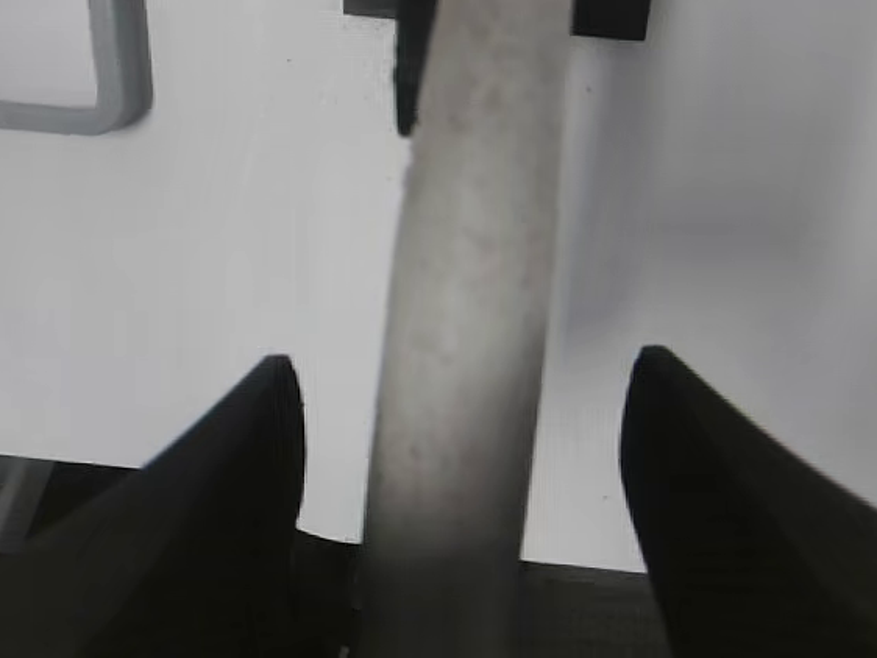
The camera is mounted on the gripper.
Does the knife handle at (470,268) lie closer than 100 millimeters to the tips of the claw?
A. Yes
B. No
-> A
